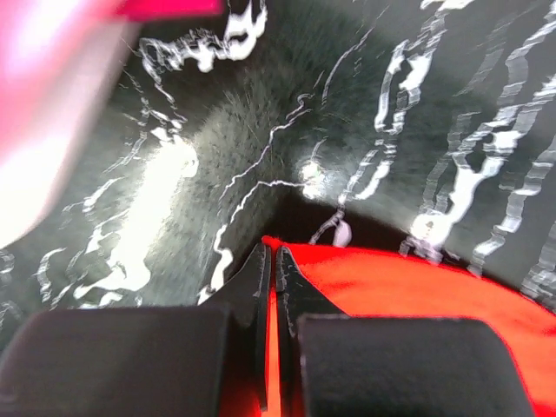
What depth would a depth sensor at the camera report for the spot at pixel (500, 144) in centimeters? A rough figure will do. Use a full sentence. Answer: In this image, the depth of the spot at pixel (500, 144) is roughly 19 centimeters.
What depth would a depth sensor at the camera report for the spot at pixel (506, 301) in centimeters? A rough figure will do. Use a full sentence. Answer: In this image, the depth of the spot at pixel (506, 301) is roughly 22 centimeters.
What depth would a depth sensor at the camera report for the spot at pixel (363, 61) in centimeters? A rough figure will do. Use a full sentence. Answer: In this image, the depth of the spot at pixel (363, 61) is roughly 17 centimeters.
What depth would a depth sensor at the camera report for the spot at pixel (349, 132) in centimeters? A rough figure will do. Use a full sentence. Answer: In this image, the depth of the spot at pixel (349, 132) is roughly 19 centimeters.
